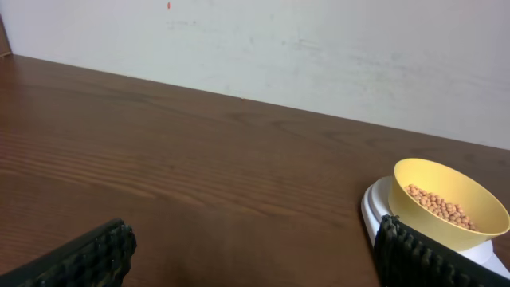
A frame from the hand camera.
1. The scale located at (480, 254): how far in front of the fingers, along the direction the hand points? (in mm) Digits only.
128
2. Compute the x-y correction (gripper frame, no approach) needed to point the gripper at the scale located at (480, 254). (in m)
right 0.243, down 0.158
